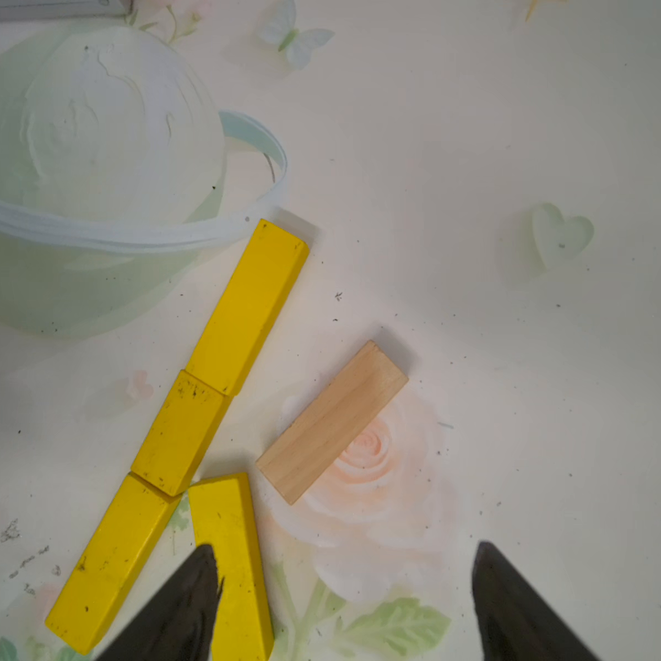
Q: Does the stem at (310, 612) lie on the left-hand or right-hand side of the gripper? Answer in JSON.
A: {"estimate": "left"}
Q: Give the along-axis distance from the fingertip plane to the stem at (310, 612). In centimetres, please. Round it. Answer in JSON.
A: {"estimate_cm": 6}
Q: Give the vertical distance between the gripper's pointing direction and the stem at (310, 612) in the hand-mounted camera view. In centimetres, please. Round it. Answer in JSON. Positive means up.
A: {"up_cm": -13}
